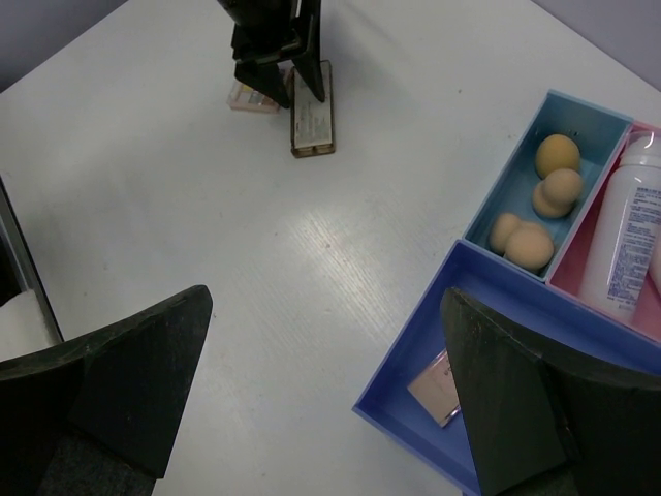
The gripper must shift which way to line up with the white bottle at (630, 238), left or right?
Right.
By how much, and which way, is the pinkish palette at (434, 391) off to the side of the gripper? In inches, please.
Right: 3.6 inches.
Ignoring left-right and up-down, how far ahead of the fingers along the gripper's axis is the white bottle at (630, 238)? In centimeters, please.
13.1 centimeters.
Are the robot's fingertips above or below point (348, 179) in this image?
Below.
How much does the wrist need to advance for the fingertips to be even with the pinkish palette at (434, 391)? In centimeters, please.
5.4 centimeters.
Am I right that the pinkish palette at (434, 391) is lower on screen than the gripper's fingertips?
Yes.
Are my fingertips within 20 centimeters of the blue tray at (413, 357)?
No.
